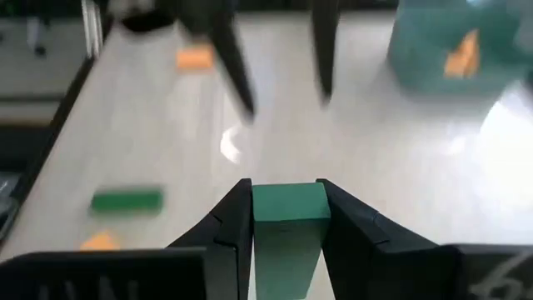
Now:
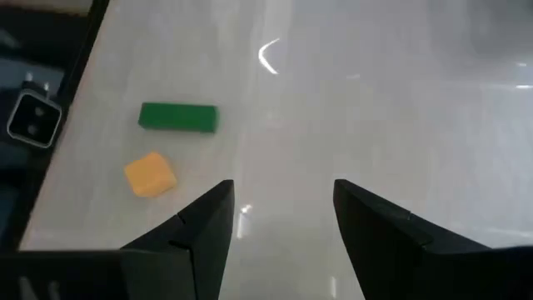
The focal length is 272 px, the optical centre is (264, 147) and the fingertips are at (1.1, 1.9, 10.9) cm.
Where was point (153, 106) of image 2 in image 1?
[103, 194]
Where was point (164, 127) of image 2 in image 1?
[113, 210]
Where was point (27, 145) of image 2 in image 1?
out of view
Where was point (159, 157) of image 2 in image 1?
[107, 236]
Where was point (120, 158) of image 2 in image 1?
[67, 243]
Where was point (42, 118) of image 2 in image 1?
out of view
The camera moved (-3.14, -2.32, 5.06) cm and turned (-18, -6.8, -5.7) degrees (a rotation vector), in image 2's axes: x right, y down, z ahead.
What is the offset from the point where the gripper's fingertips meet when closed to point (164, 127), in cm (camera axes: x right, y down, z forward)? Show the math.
In image 1: (113, 210)
Lens distortion: small
With the camera's turn undone = (113, 210) rotated by (18, 6.8, 5.7) degrees = (154, 110)
Parallax in y = 110 − 127 = -17 px
Pixels from centre = 110 − 147 = -37 px
Depth = (focal length × move down − pixels from centre × move ahead) ÷ parallax = (272 × (-2.32) − (-37) × 5.06) ÷ (-17) = (-631.04 − (-187.22)) ÷ (-17) = -443.82 ÷ (-17) = 26.1 cm
Right of the camera = (x − centre x) × depth ÷ focal length = (164 − 264) × 26.1 ÷ 272 = -9.6 cm
Down from the camera = (y − centre y) × depth ÷ focal length = (127 − 147) × 26.1 ÷ 272 = -1.9 cm
From the fingertips = (right, down, depth) − fingertips = (-9.6, -1.9, 26.1) − (1.1, 1.9, 10.9) = (-10.7, -3.8, 15.2) cm
Between the fingers? no
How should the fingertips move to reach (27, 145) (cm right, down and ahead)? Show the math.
In image 1: out of view, so can't triangulate
Depth by eye ≈ 24.3 cm
Right of the camera ≈ -21.5 cm
Down from the camera ≈ -0.2 cm
From the fingertips = (right, down, depth) − fingertips = (-21.5, -0.2, 24.3) − (1.1, 1.9, 10.9) = (-22.6, -2.1, 13.4) cm
Between the fingers? no
